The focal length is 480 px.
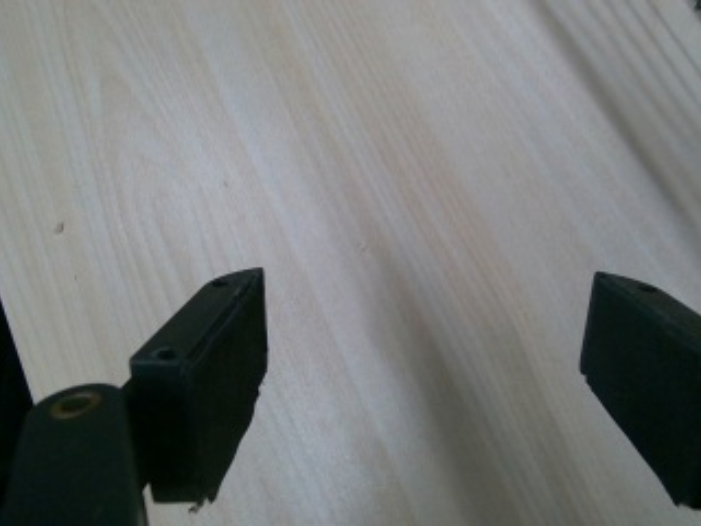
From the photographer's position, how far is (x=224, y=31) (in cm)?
17.2

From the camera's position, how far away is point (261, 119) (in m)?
0.165

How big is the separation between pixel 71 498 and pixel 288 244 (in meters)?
0.112

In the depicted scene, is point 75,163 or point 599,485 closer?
point 599,485

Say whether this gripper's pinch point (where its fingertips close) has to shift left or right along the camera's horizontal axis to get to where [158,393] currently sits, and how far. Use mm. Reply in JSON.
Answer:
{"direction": "left", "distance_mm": 42}

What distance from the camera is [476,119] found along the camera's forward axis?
149 mm

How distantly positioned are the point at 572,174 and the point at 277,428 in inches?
4.74

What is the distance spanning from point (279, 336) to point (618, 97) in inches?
5.07

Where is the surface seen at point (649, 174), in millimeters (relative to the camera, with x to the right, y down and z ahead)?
(89, -26, 135)

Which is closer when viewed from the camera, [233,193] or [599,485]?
[599,485]

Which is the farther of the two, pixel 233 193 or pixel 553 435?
pixel 233 193

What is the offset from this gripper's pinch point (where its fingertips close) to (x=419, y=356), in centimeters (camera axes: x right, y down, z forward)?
(0.6, 2.0, 3.2)

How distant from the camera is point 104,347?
0.549 feet

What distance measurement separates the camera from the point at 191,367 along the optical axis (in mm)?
66

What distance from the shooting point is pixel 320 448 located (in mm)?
147

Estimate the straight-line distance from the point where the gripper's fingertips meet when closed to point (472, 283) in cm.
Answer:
3.8

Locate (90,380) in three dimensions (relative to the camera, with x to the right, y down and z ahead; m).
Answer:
(-0.089, 0.040, 0.167)

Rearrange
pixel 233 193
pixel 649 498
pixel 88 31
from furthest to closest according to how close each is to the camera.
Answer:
pixel 88 31
pixel 233 193
pixel 649 498

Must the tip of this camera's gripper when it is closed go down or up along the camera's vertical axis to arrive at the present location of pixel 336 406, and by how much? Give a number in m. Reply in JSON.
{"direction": "down", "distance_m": 0.036}

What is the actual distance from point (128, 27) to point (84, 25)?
0.019 metres

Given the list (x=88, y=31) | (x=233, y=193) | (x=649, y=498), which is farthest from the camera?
(x=88, y=31)

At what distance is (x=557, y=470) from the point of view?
13.2 cm

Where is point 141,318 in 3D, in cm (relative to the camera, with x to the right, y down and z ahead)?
(-7.1, 1.9, 16.6)

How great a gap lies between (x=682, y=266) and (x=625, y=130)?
1.71 inches

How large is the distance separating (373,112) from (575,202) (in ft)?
0.229

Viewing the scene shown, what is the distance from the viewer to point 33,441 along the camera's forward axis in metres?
0.058

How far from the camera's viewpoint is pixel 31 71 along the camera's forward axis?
0.618ft
